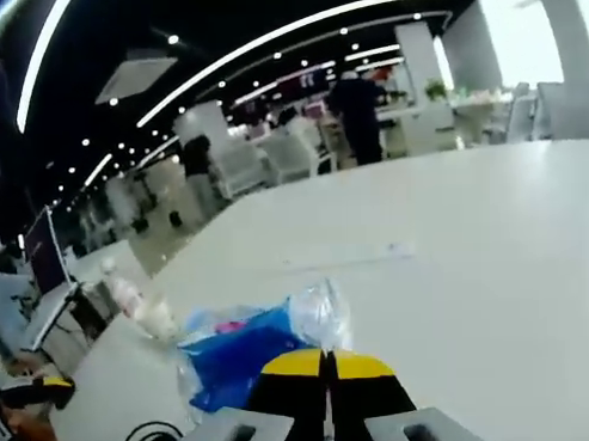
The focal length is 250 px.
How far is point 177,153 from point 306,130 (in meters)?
3.54

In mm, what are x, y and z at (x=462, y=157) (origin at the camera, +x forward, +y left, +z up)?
(665, -528, 216)

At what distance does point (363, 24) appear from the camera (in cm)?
370.8

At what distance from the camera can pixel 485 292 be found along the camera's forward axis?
23.0 centimetres

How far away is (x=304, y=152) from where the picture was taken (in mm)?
2295

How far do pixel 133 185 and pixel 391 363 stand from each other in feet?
17.75

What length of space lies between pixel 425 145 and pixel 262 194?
7.627 ft

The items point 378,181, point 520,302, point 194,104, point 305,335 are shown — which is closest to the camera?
point 305,335

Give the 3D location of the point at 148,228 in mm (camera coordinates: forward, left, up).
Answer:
(4477, 2925, -112)

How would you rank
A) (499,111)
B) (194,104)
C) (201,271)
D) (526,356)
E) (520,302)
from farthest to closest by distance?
(194,104), (499,111), (201,271), (520,302), (526,356)

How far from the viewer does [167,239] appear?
4.06 meters

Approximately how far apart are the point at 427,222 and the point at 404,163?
1.475 ft

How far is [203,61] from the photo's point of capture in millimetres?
3342

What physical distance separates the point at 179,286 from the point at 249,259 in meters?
0.20

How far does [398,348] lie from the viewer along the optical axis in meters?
0.23

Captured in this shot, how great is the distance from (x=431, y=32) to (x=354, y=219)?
19.144 feet

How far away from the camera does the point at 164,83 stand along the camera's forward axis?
3331 millimetres

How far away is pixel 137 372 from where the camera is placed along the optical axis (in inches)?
12.78

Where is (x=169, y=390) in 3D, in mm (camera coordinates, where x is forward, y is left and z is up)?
(274, 192, -236)

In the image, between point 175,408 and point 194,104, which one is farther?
point 194,104

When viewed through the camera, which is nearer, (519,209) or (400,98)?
(519,209)

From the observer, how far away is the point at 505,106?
182.4cm
